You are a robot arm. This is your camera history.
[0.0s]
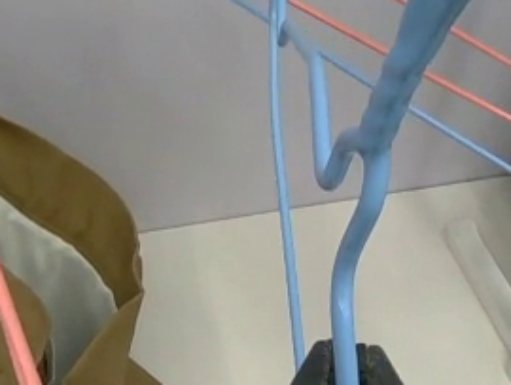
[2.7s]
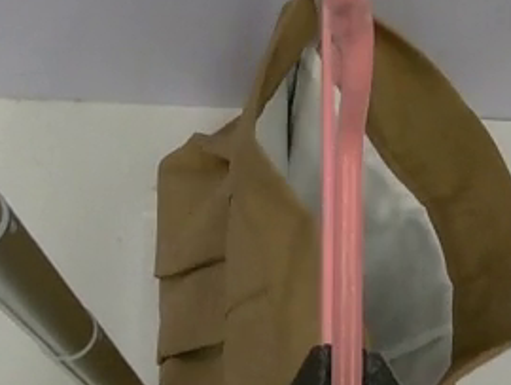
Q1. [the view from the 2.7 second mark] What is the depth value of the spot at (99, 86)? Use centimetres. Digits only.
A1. 62.8

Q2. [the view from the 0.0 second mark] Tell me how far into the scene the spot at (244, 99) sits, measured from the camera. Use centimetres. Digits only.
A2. 67.3

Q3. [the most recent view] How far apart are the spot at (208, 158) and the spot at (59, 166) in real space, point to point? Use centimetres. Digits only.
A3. 13.1

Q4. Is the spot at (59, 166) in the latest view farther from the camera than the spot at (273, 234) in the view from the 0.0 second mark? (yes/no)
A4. No

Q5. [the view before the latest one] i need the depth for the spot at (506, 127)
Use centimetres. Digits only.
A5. 78.8

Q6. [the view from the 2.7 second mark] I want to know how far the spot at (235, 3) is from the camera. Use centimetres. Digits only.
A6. 51.9

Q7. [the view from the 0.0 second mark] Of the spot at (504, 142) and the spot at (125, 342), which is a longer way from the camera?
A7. spot at (504, 142)

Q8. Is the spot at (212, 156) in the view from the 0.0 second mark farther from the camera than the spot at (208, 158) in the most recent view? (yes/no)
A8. Yes

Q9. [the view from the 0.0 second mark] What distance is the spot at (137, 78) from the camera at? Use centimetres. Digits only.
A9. 62.8

